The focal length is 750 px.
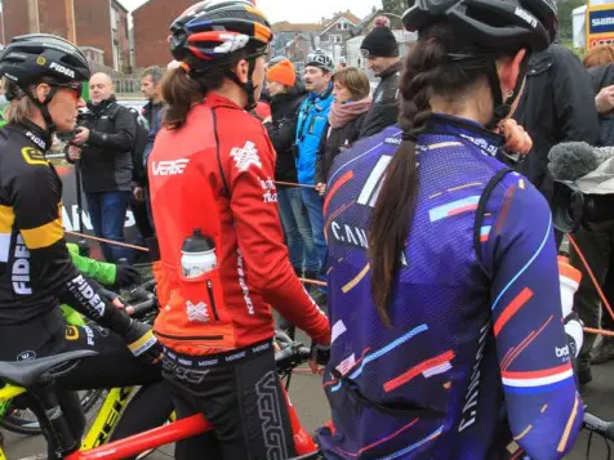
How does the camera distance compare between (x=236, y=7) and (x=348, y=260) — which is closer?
(x=348, y=260)

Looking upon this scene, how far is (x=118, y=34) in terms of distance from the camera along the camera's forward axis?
6935 cm

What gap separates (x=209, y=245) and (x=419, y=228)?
1.04 meters

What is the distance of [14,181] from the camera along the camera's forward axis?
2.96 metres

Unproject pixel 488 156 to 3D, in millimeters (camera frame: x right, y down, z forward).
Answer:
(371, -151, 1589)

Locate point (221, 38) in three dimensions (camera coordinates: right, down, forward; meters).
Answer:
(-0.29, -0.66, 2.58)

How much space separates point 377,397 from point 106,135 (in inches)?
299

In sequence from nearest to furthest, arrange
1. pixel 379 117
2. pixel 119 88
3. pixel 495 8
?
1. pixel 495 8
2. pixel 379 117
3. pixel 119 88

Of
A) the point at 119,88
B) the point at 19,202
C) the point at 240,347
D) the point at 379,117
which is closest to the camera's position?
the point at 240,347

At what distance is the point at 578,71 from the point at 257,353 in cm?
352

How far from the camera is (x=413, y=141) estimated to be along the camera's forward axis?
162 centimetres

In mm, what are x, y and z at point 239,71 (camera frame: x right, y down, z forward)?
(-237, -551, 2623)

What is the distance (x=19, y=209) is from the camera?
2.98m

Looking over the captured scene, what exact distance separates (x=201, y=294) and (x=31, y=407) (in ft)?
2.66

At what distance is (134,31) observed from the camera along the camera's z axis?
6967cm

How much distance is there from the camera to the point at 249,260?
2.41 meters

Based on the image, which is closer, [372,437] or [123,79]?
[372,437]

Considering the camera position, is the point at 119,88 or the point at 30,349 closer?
the point at 30,349

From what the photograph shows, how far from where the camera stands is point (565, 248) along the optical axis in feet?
23.3

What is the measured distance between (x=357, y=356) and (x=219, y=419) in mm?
1050

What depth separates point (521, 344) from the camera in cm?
147

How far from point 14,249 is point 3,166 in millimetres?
362

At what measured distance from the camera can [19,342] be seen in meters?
3.24
